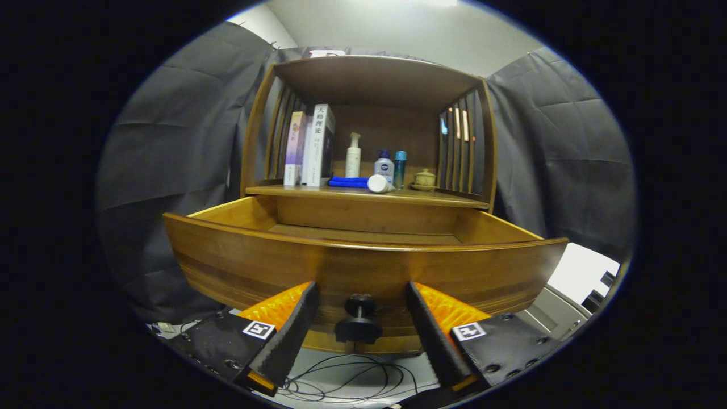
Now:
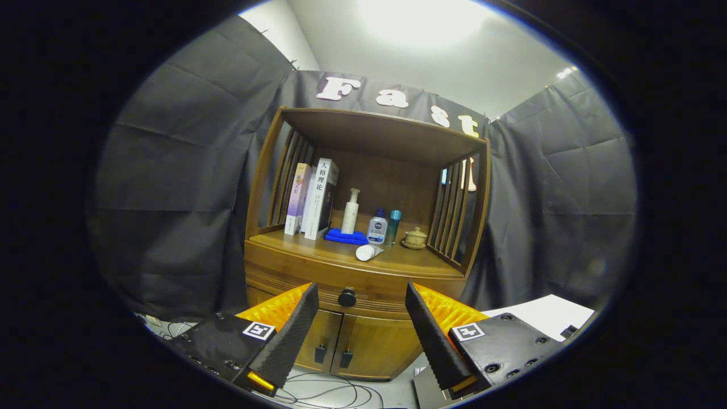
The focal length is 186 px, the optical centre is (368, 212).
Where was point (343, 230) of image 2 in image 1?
[347, 176]
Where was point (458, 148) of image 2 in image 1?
[455, 86]
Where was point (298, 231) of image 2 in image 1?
[299, 182]
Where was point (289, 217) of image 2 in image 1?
[288, 165]
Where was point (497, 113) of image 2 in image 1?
[485, 74]
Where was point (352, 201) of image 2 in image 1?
[353, 146]
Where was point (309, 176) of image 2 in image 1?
[306, 125]
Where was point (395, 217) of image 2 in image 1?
[401, 157]
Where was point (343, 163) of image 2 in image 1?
[339, 114]
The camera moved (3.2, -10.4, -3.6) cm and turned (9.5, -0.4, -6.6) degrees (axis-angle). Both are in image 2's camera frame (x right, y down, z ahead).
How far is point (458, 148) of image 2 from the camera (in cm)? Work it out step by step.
Match in image 1: (455, 86)
Lens distortion: too large to triangulate
Estimated depth ≈ 47.7 cm
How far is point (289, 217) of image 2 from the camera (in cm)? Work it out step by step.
Match in image 1: (288, 165)
Lens distortion: too large to triangulate
Estimated depth ≈ 51.3 cm
